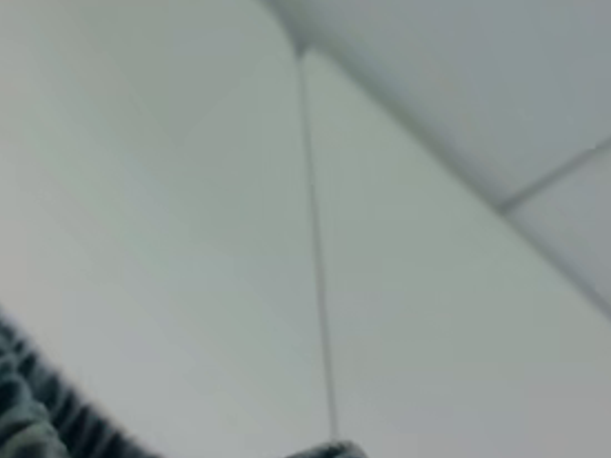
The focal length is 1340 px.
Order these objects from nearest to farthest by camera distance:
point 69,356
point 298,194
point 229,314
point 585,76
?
point 69,356
point 229,314
point 298,194
point 585,76

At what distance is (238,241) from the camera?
54.8 centimetres

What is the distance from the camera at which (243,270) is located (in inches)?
21.24

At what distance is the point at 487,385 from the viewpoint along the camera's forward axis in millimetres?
680

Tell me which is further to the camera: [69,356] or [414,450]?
[414,450]

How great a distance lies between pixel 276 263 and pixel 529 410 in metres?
0.207

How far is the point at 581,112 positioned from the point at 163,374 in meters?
0.393

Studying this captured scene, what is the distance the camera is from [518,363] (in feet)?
2.384

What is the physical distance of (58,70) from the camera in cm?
50.2

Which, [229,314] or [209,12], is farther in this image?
[209,12]

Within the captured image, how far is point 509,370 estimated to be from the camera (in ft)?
2.335

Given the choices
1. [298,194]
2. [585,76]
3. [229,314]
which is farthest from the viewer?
[585,76]

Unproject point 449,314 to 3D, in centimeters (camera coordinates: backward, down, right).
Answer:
(-68.5, 4.3, 7.3)

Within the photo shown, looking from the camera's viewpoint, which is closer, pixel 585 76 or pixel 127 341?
pixel 127 341

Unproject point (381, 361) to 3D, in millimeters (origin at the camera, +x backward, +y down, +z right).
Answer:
(-598, 58, 33)

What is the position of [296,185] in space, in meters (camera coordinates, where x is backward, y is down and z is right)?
(-0.615, -0.020, -0.004)

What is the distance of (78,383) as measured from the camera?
1.392 feet

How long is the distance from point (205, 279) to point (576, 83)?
33.0 centimetres

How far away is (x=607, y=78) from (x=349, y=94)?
15.3 centimetres

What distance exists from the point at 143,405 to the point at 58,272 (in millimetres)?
51

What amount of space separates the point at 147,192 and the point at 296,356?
3.57 inches

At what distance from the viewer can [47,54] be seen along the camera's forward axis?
50.1 cm

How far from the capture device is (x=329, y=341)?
56.9 cm
